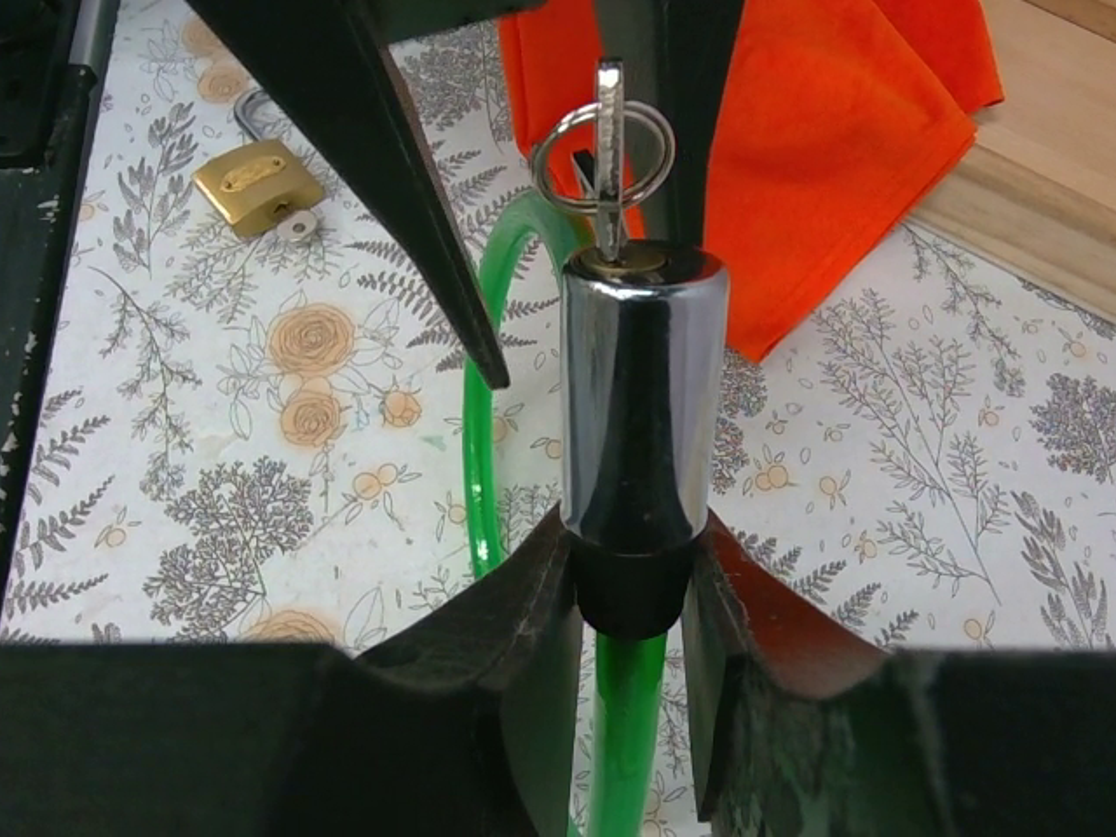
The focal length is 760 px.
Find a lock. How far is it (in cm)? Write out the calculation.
Location: (257, 183)
Opposite edges: (211, 202), (285, 146)
Size in pixels = sqrt((285 - 211)**2 + (202 - 146)**2) = 93 px
Physical size ~ 4.7 cm
Distance from the camera = focal length * physical size / size in pixels = 760 * 4.7 / 93 = 38.4 cm
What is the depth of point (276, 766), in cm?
3.4
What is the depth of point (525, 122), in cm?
37.8
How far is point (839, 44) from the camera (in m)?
0.405
